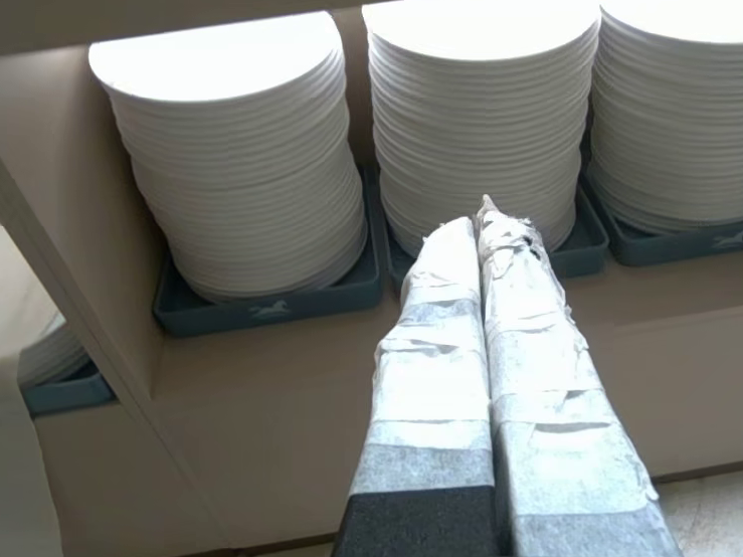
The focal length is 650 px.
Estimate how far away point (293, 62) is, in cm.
60.4
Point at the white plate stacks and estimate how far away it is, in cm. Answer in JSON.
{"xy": [482, 105], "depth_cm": 60.4}
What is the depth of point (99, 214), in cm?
61.8
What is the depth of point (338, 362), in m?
0.697
